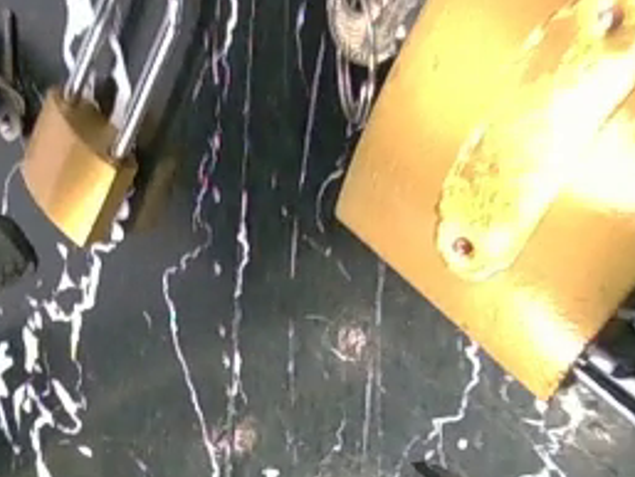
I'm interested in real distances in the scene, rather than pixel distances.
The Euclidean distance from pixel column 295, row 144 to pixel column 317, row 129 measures 7 mm.
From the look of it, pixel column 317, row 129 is 194 mm from the camera.
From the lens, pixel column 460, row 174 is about 154 mm away.
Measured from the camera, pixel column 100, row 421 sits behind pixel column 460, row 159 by 116 mm.
